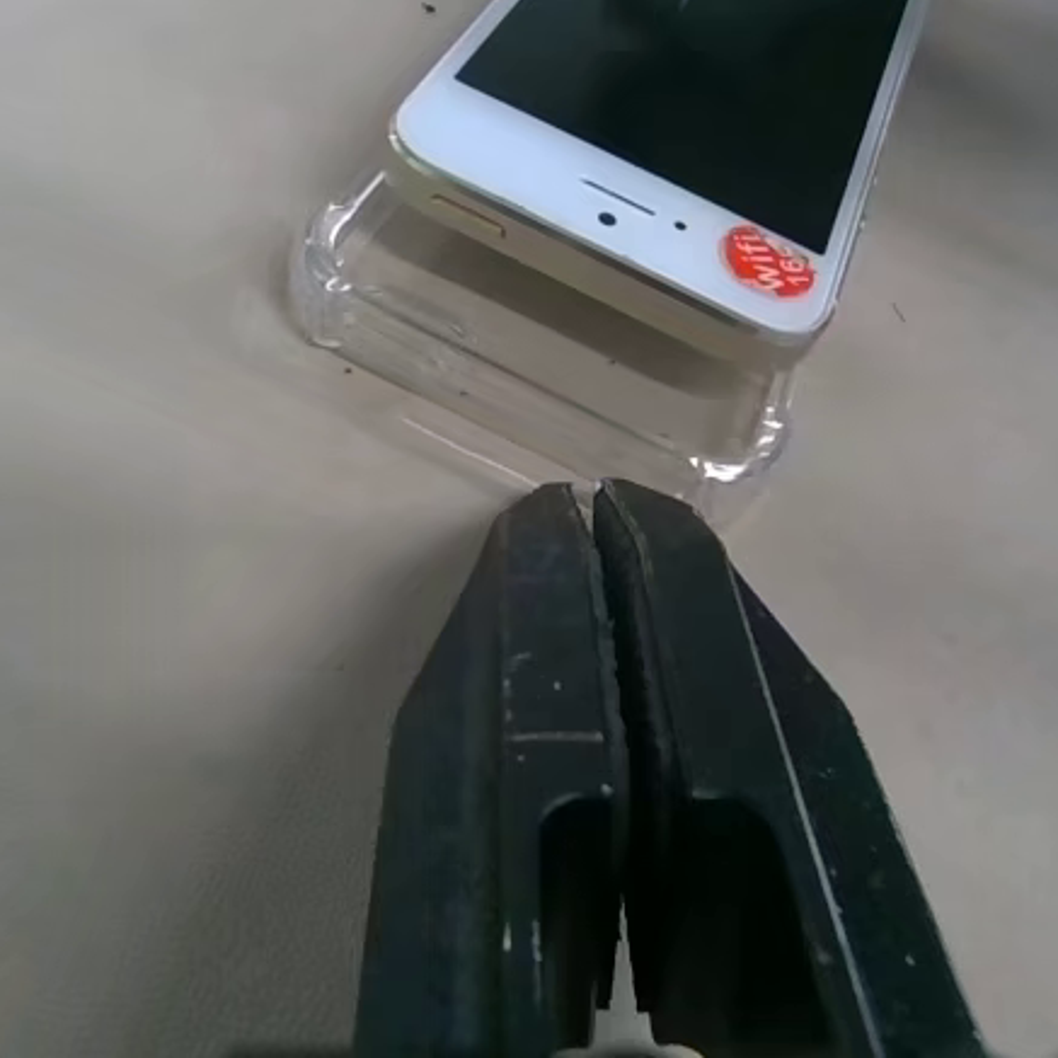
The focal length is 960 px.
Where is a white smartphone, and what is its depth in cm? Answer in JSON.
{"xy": [717, 180], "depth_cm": 11.4}
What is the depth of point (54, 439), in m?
0.10
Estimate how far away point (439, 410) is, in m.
0.11
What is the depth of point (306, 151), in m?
0.12
